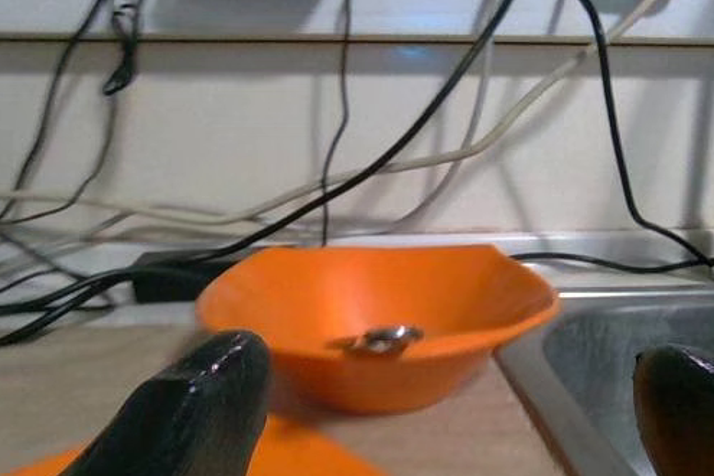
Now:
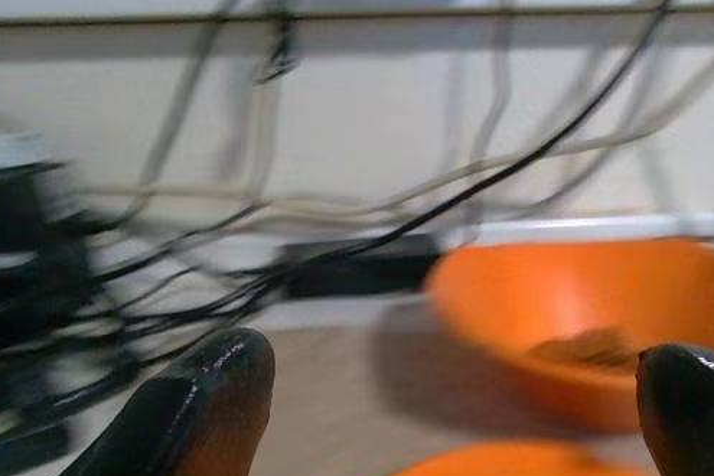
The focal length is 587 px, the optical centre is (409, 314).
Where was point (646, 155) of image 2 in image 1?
[504, 177]
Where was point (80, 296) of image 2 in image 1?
out of view
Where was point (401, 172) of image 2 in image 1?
[262, 186]
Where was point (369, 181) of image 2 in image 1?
[231, 194]
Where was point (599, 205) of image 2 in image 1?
[459, 223]
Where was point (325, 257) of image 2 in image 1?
[173, 262]
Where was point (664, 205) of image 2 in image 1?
[523, 225]
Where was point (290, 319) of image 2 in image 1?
[129, 318]
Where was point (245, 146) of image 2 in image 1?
[111, 158]
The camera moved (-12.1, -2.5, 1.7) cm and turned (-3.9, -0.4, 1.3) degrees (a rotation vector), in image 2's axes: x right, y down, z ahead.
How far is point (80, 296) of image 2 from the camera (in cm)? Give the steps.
Same point in image 1: out of view, so can't triangulate
Estimated depth ≈ 39.5 cm
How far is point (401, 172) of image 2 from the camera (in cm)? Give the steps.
Same point in image 1: (262, 186)
Lens distortion: small
With the camera's turn undone = (262, 186) rotated by (3.9, 0.4, -1.3) degrees = (260, 147)
Parallax in x = 260 − 401 = -141 px
Pixels from centre = 260 − 409 = -149 px
Depth = (focal length × move right − pixels from centre × move ahead) ÷ parallax = (587 × (-12.1) − (-149) × 1.7) ÷ (-141) = (-7102.7 − (-253.3)) ÷ (-141) = -6849.4 ÷ (-141) = 48.6 cm
